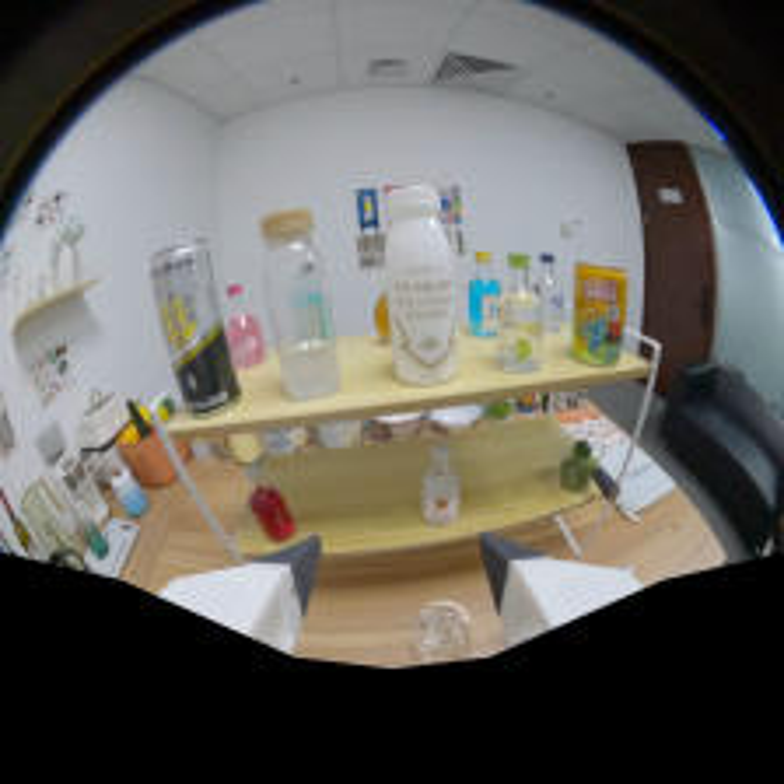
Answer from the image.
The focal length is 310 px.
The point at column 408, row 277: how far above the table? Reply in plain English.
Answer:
Measured up from the table, the point at column 408, row 277 is at 0.414 m.
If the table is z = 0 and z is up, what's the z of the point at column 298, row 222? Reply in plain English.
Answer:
Measured up from the table, the point at column 298, row 222 is at 0.465 m.
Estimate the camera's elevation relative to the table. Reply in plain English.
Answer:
The lens's height over the table is 0.433 m.
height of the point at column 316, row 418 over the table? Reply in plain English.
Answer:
Measured up from the table, the point at column 316, row 418 is at 0.326 m.
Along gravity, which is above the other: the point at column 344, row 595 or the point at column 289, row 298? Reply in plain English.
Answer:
The one that's higher is the point at column 289, row 298.
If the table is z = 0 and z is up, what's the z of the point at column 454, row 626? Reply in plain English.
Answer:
Relative to the table, the height of the point at column 454, row 626 is 0.030 m.
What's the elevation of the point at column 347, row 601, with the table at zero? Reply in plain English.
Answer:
Measured up from the table, the point at column 347, row 601 is at 0.000 m.
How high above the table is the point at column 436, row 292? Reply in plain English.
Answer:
Measured up from the table, the point at column 436, row 292 is at 0.402 m.
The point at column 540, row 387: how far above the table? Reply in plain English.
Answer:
Measured up from the table, the point at column 540, row 387 is at 0.326 m.
